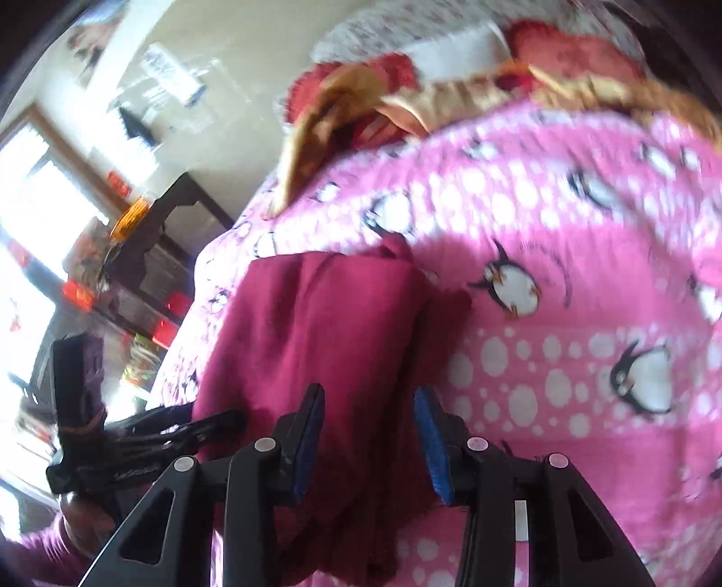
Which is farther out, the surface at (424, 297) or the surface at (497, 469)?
the surface at (424, 297)

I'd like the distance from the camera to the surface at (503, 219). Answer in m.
roughly 0.175 m

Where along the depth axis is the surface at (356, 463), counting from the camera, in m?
roughly 0.127 m

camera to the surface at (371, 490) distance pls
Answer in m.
roughly 0.133 m

